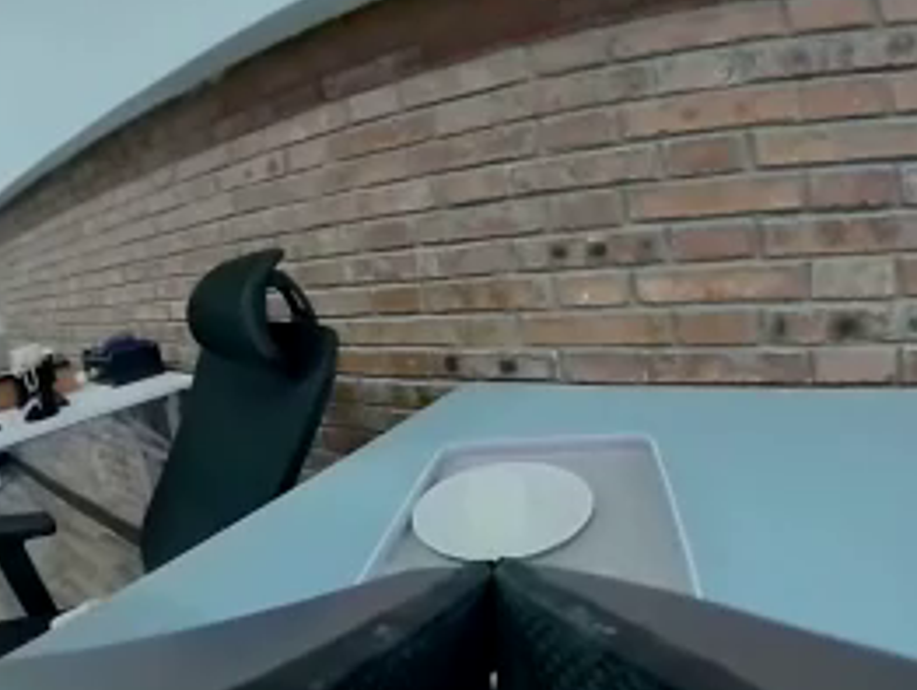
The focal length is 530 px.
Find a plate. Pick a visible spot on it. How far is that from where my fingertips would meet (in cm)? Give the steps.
Where the fingertips would meet: at (469, 548), depth ≈ 10.7 cm
Plate: at (498, 509), depth ≈ 44.6 cm
Ahead = object depth - fingertip depth = 44.6 - 10.7 = 33.9 cm
Right of the fingertips ≈ 0.4 cm
Down from the fingertips ≈ 13.1 cm
Total distance = √(ahead² + right² + down²) = √(33.9² + 0.4² + 13.1²) = 36.3 cm
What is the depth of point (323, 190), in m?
0.989
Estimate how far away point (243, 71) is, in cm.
104.2
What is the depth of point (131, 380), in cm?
123.0
